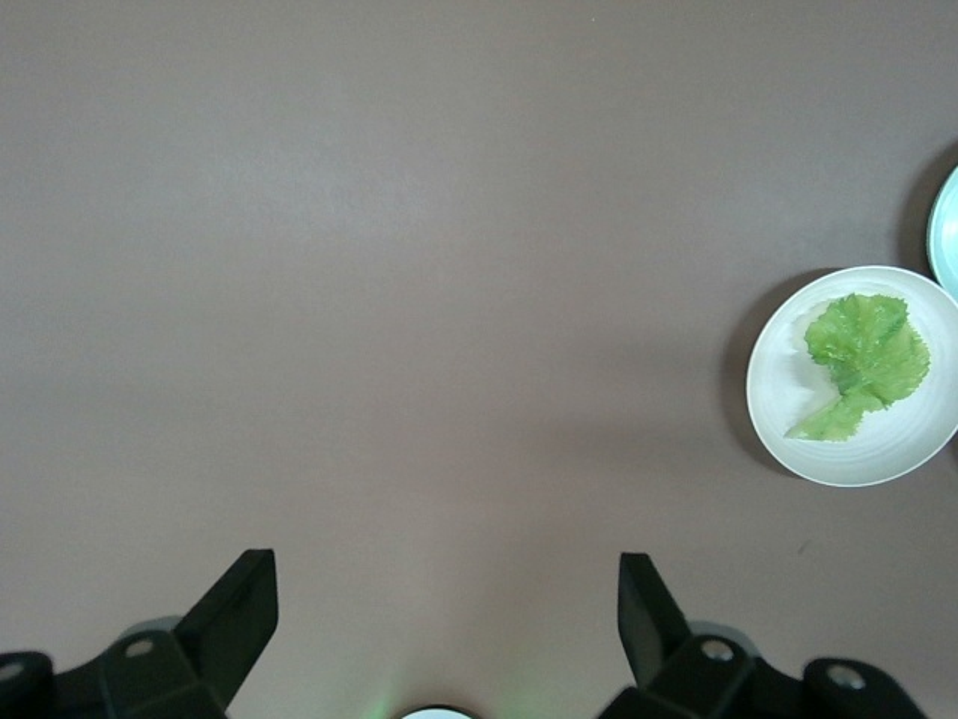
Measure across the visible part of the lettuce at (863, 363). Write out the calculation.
Real span ≈ 14.5 cm
Edges: (851, 436), (876, 296)
Span in the image = √((876 − 851)² + (436 − 296)²) = 142 px
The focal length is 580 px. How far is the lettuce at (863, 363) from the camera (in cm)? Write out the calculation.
Distance from the camera = focal length × real span / span in the image = 580 × 14.5 / 142 = 59.2 cm
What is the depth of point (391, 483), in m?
0.646
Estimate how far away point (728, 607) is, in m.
0.657
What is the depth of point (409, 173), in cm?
58.4
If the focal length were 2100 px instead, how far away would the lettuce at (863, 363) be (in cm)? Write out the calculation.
Distance from the camera = focal length × real span / span in the image = 2100 × 14.5 / 142 = 214.4 cm
